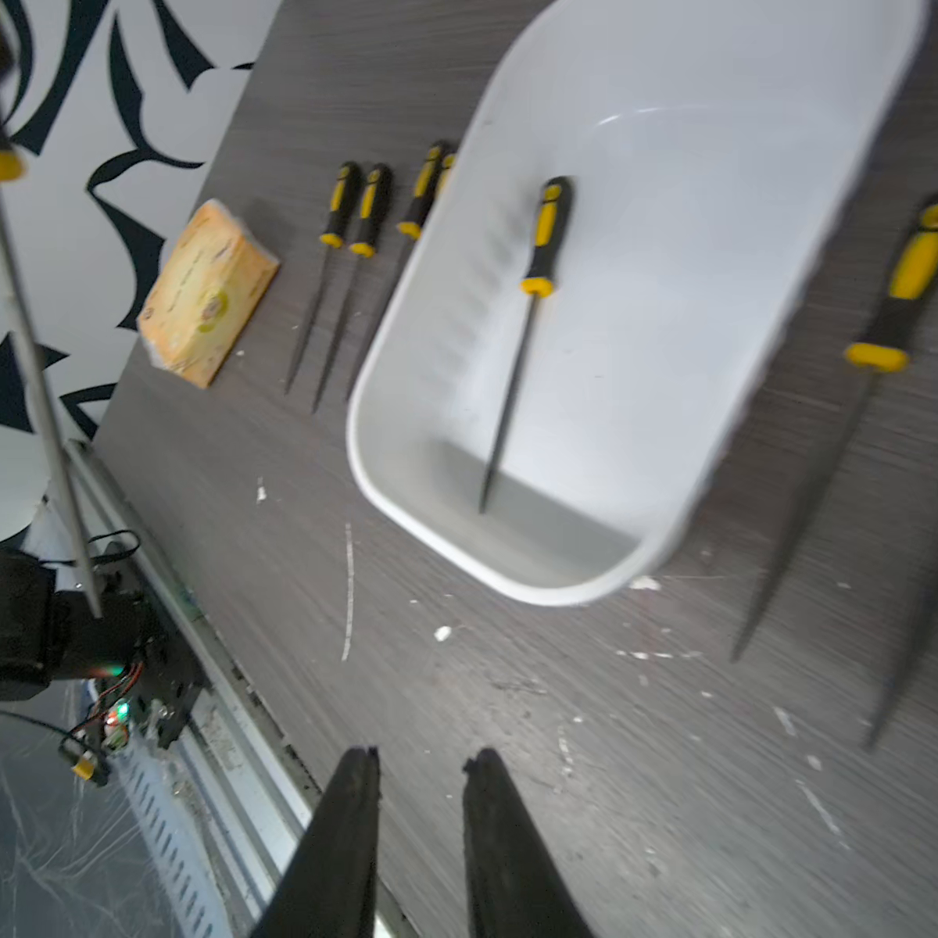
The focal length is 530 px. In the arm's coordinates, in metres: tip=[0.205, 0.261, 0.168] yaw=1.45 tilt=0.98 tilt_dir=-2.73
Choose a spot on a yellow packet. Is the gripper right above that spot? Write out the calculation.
Yellow packet: at (220, 268)
Where the gripper would land: (661, 717)
Offset right in the picture ≈ -0.288 m
Offset up in the picture ≈ 0.303 m
Picture right, in the arm's axes = (cos(yaw), sin(yaw)) = (cos(1.45), sin(1.45)) = (0.121, 0.993)
Picture up, in the arm's axes = (-sin(yaw), cos(yaw)) = (-0.993, 0.121)
Move = offset right × picture right + offset up × picture up = -0.288 × (0.121, 0.993) + 0.303 × (-0.993, 0.121) = (-0.336, -0.249) m
Goal = tip + move = (0.205, 0.261) + (-0.336, -0.249) = (-0.131, 0.012) m
Distance to move = √((-0.336)² + (-0.249)²) = 0.418 m
Lined up (within 0.02 m)? 0.418 ≥ 0.02, so no
